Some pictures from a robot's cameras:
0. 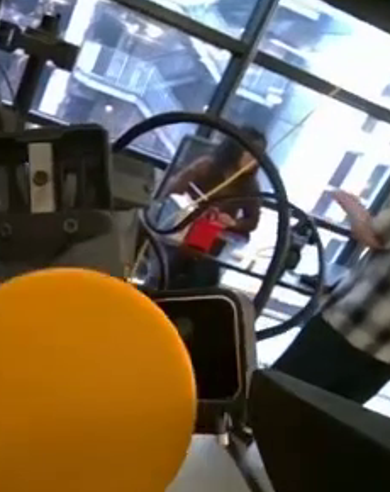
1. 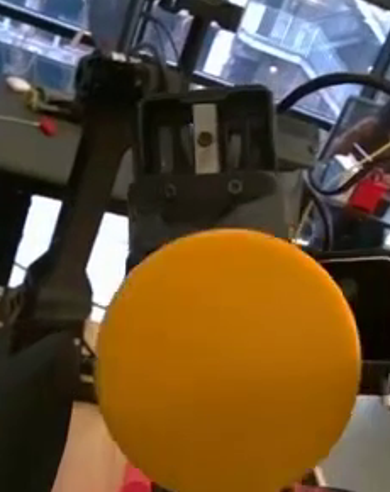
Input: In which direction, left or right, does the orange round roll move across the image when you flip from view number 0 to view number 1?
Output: Right.
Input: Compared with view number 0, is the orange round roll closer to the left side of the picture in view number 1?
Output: No.
